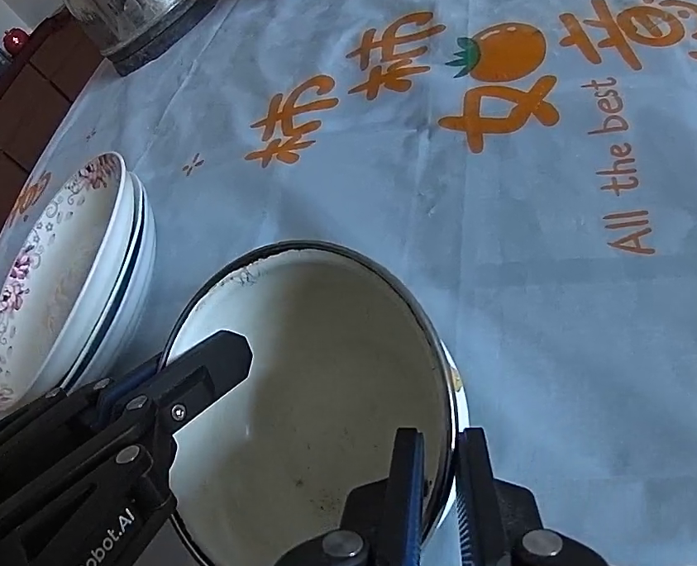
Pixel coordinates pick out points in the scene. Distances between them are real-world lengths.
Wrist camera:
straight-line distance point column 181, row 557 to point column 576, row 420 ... 17.7 cm.
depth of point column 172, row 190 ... 33.2 cm.
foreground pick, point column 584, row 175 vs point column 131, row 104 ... Point column 584, row 175.
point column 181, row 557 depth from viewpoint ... 19.5 cm.
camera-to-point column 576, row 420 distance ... 15.1 cm.
